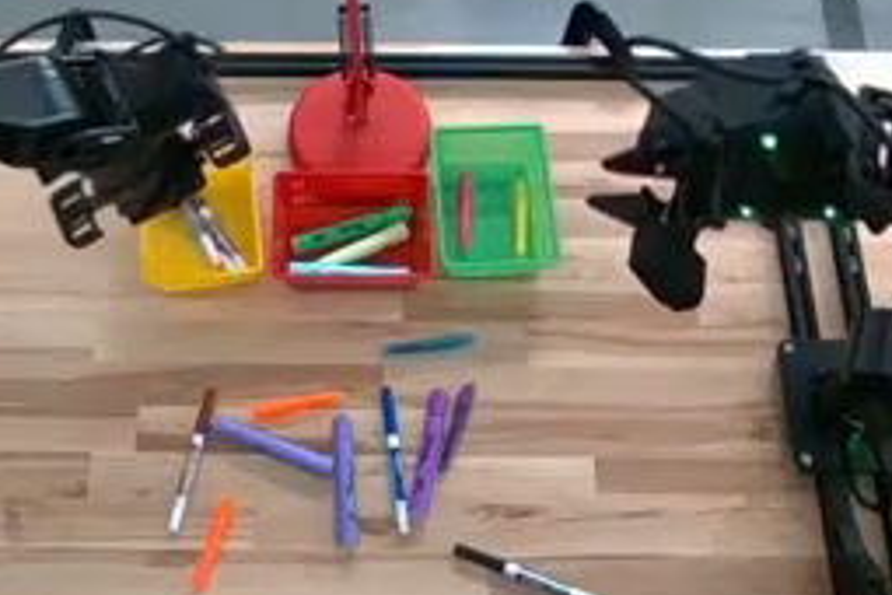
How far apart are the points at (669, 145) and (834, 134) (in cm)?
10.1
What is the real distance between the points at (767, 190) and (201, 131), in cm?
45.3
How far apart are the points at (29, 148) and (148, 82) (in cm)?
10.3
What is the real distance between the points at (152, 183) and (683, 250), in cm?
42.4
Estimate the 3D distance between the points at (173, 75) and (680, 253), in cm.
38.9
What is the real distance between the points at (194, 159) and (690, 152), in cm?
41.8
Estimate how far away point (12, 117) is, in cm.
76.0
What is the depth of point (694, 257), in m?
0.788
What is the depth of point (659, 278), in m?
0.765
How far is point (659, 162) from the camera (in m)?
0.744
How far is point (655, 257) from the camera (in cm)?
76.2
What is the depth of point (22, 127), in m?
0.762
